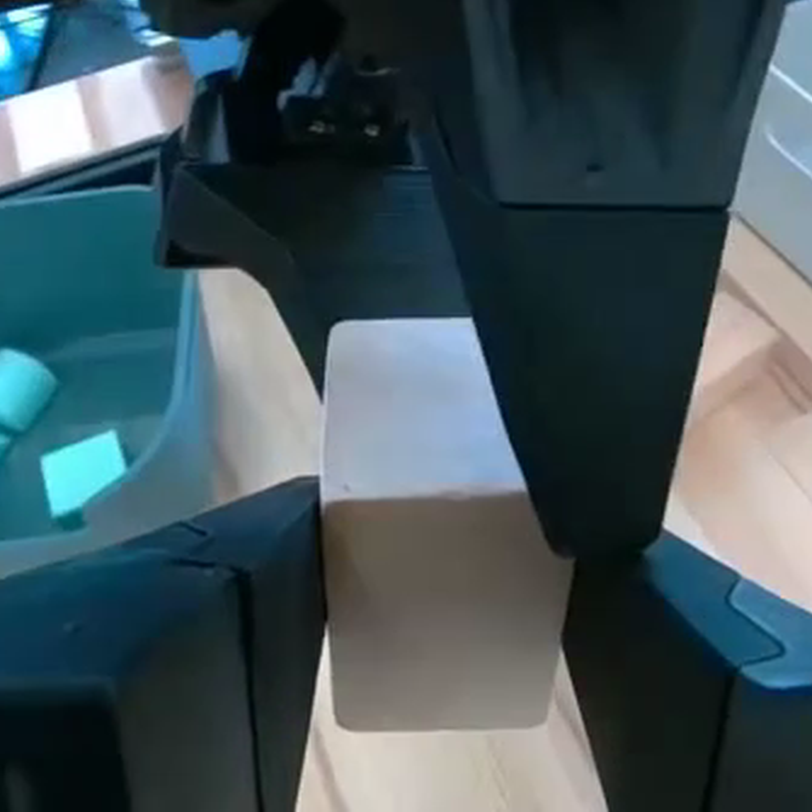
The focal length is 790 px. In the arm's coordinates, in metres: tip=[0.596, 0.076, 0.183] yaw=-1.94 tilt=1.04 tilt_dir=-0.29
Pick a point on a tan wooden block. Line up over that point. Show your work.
Tan wooden block: pixel (427, 522)
Spot straight below the gripper: (434, 520)
Gap right in the picture ≈ 0.000 m
Gap up in the picture ≈ -0.010 m
Picture right, in the arm's axes = (cos(yaw), sin(yaw)) = (cos(-1.94), sin(-1.94)) = (-0.361, -0.933)
Picture up, in the arm's axes = (-sin(yaw), cos(yaw)) = (0.933, -0.361)
Move = gap right * picture right + gap up * picture up = 0.000 * (-0.361, -0.933) + (-0.010) * (0.933, -0.361) = (-0.009, 0.004) m
New position = tip + move = (0.596, 0.076) + (-0.009, 0.004) = (0.587, 0.080) m
Distance to move = sqrt((-0.009)^2 + 0.004^2) = 0.010 m
Lined up before moving (within 0.02 m)? 0.010 < 0.02, so yes
